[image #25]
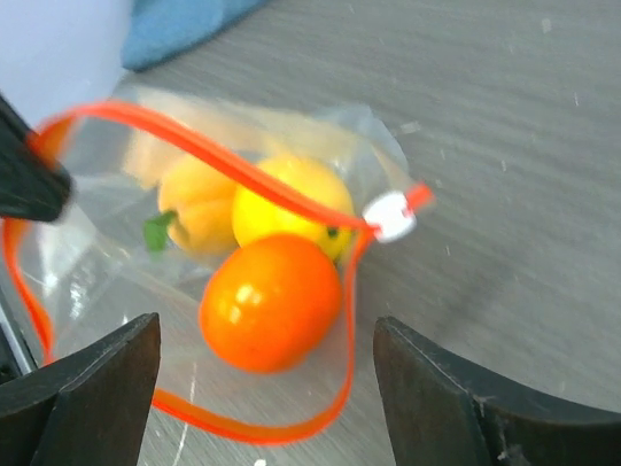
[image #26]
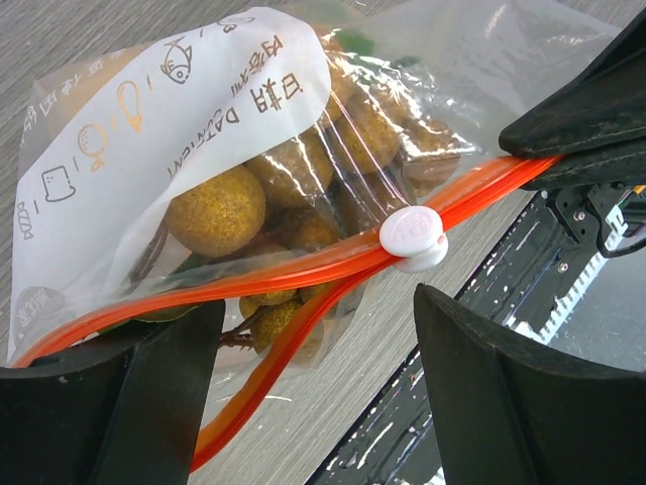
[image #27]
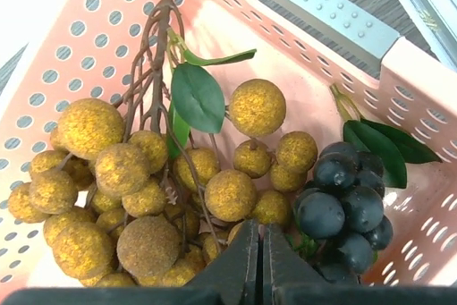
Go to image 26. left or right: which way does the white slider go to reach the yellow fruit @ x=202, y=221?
left
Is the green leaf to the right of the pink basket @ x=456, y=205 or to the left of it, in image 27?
left
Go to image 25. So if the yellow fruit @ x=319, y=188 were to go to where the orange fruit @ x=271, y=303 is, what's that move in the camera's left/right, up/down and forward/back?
3.0 centimetres to the left / 6.7 centimetres down / 7.1 centimetres back
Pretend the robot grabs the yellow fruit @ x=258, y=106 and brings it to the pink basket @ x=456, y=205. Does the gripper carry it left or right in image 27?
right
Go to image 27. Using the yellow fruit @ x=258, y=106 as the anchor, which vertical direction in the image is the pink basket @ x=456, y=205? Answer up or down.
down
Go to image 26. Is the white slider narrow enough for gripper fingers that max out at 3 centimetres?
yes
